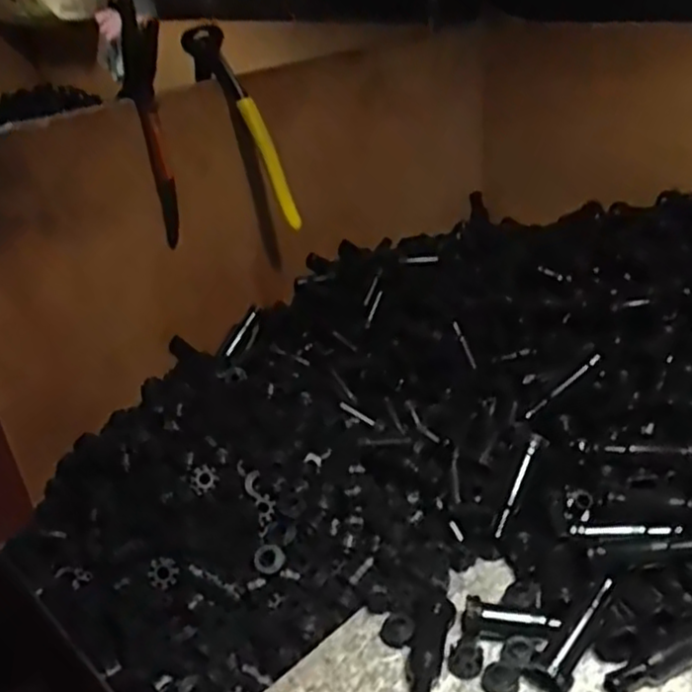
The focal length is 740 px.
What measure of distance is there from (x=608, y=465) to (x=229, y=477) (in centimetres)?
25.9

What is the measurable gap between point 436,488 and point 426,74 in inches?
17.37

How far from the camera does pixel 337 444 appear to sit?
1.750 ft

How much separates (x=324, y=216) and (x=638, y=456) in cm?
35.6

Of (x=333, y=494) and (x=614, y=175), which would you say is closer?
(x=333, y=494)

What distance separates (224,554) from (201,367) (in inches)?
7.31

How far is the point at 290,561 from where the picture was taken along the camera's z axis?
470 millimetres

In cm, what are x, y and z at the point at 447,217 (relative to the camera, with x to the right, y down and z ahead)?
(11.4, -14.3, 82.9)

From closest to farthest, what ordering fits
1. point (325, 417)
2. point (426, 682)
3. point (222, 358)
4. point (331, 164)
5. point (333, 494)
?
point (426, 682)
point (333, 494)
point (325, 417)
point (222, 358)
point (331, 164)

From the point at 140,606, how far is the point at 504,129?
0.626 m

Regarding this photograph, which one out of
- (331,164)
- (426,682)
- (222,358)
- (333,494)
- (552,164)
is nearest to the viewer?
(426,682)

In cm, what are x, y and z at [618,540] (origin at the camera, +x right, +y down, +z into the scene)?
(16.6, 11.8, 45.0)

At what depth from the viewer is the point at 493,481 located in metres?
0.496

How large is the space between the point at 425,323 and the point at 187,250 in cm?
21.8

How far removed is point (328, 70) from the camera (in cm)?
65.8

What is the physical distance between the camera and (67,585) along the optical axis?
1.707ft

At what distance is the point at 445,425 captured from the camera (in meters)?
0.555

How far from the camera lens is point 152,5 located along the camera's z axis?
1.533m

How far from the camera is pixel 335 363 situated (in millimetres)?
640

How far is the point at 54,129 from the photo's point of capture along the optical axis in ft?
1.681

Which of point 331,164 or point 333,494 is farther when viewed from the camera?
point 331,164

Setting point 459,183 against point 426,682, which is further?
point 459,183

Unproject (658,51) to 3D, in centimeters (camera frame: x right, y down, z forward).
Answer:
(29.0, -27.3, 68.6)
